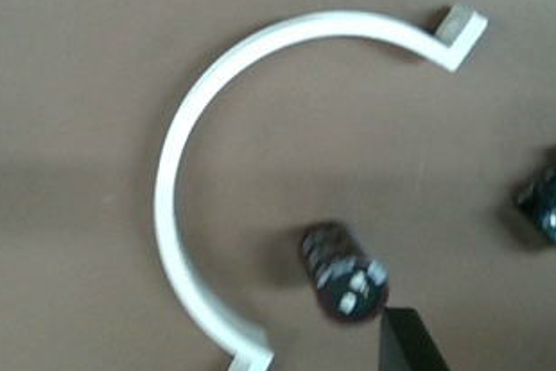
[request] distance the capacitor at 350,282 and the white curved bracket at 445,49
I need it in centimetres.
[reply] 10.3 cm.
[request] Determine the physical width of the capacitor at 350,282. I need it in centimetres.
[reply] 2.7 cm.
